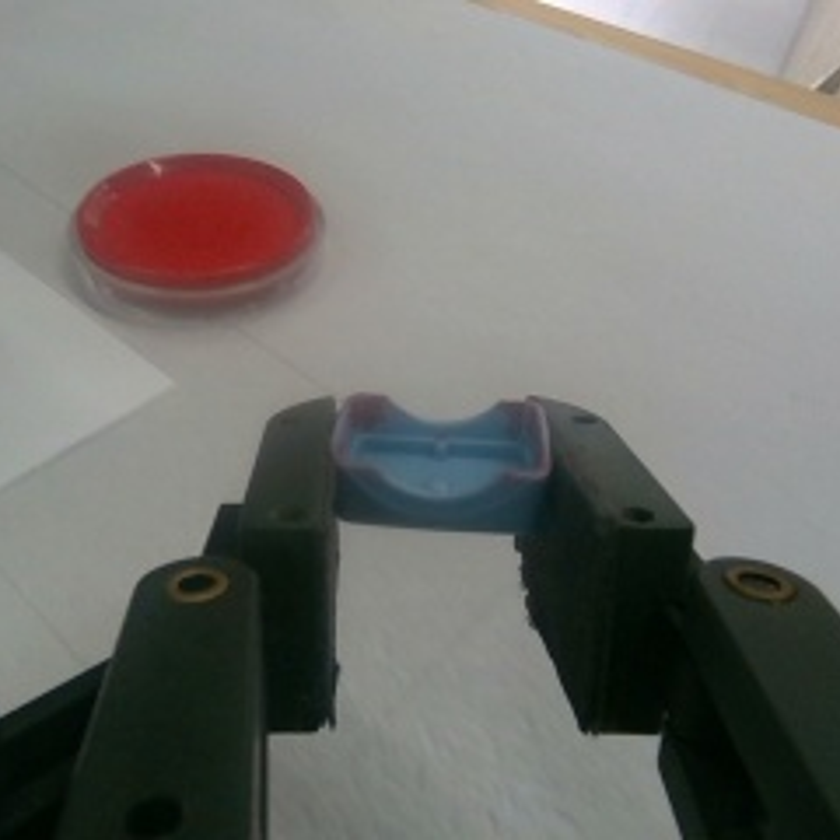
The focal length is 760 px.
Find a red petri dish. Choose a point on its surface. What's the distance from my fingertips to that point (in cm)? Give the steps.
Where the fingertips would meet: at (423, 463), depth ~ 11.2 cm
Red petri dish: at (197, 222), depth ~ 24.3 cm
Forward = object depth - fingertip depth = 24.3 - 11.2 = 13.1 cm
Right of the fingertips ~ -6.2 cm
Down from the fingertips ~ -6.9 cm
Distance = sqrt(forward**2 + right**2 + down**2) = sqrt(13.1**2 + (-6.2)**2 + (-6.9)**2) = 16.1 cm
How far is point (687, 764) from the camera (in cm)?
6.9
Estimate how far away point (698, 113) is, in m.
0.353
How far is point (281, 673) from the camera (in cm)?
7.2
